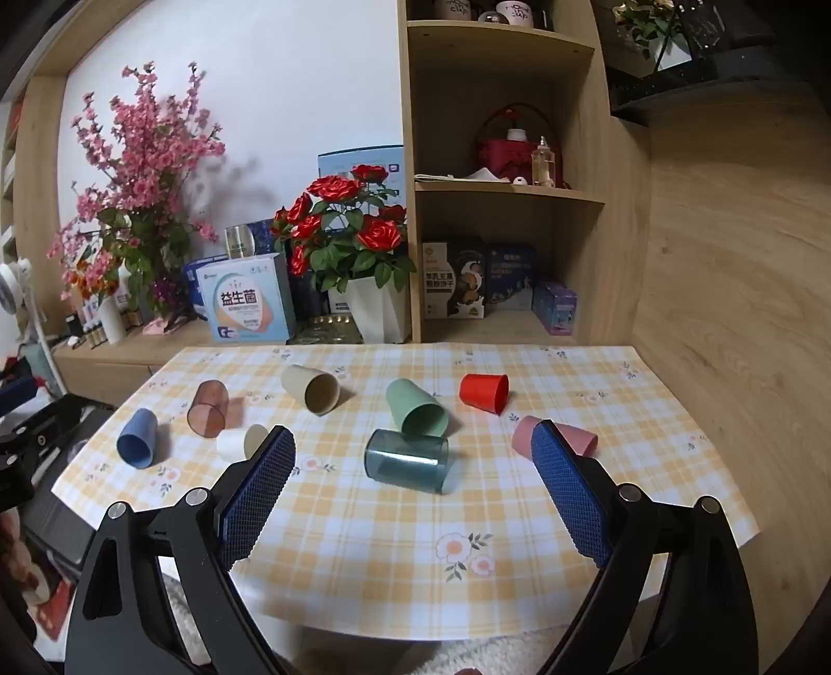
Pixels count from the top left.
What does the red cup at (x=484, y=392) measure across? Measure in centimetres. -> around 6 centimetres
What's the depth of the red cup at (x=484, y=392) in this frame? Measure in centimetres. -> around 48 centimetres
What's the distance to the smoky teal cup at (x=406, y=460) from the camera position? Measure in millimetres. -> around 350 millimetres
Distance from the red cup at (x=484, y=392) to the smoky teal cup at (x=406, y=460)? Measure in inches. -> around 7 inches
